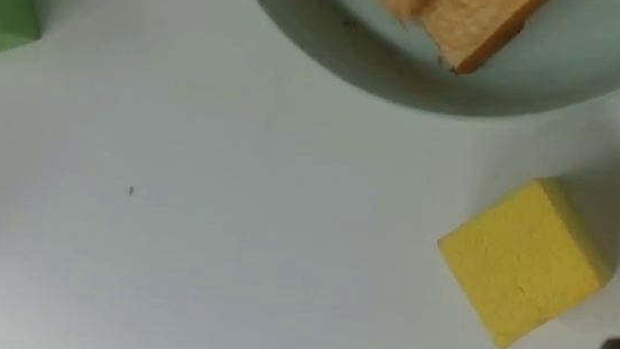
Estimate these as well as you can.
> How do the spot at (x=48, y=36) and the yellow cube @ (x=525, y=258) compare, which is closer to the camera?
yellow cube @ (x=525, y=258)
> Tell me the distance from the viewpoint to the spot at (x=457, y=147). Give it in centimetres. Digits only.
32.2
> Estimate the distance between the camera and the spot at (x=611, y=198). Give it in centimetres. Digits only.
30.5
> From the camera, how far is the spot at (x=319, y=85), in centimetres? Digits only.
33.9
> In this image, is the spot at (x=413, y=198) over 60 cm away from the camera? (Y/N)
N
